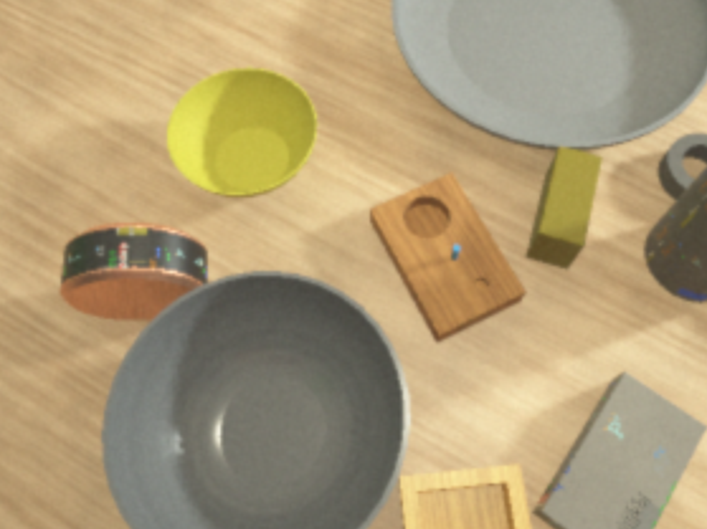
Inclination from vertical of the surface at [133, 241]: 75°
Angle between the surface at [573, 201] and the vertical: 90°
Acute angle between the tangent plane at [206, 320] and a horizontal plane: 65°
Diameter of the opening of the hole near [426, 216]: 3.2 centimetres
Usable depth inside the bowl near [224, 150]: 4.0 centimetres
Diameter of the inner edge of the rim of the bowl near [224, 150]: 10.0 centimetres
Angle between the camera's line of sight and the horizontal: 68°
